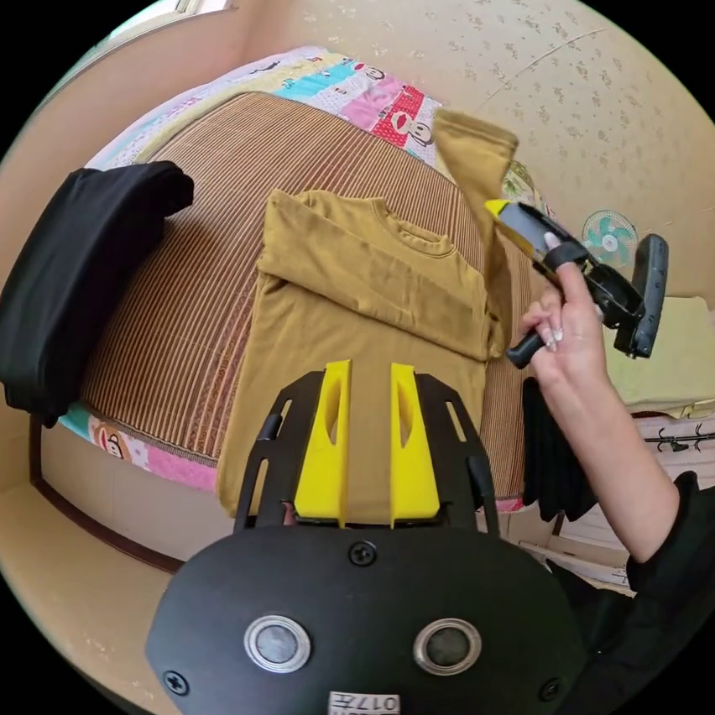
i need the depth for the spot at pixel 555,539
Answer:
approx. 137.8 centimetres
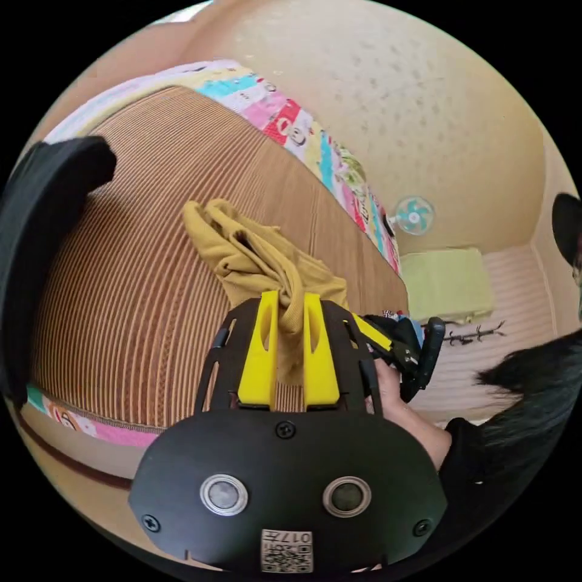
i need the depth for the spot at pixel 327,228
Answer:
approx. 57.0 centimetres
